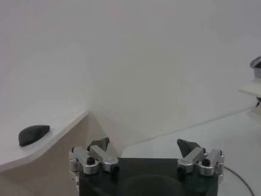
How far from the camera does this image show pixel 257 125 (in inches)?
20.49

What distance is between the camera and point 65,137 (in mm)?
752

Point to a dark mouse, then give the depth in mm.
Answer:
(33, 134), 489 mm

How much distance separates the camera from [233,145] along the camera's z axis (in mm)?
479

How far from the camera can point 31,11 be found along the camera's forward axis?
622 millimetres

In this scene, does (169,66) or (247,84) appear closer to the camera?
(247,84)

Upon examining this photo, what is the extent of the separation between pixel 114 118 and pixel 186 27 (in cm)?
42.5

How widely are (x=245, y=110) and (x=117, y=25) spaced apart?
554mm

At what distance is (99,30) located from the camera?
615mm

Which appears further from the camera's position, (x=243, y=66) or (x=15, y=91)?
(x=15, y=91)

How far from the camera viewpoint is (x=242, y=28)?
564mm

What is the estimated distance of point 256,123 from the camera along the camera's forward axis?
0.531 m

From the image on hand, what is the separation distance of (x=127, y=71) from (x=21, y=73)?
0.414m

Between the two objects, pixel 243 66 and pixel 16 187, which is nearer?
pixel 243 66

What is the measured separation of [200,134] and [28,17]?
0.731 meters

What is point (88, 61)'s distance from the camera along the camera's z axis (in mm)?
651

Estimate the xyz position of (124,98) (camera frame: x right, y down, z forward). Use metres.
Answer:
(-0.024, 0.003, 0.675)

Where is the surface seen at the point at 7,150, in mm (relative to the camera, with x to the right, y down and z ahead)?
(-351, 151, 507)
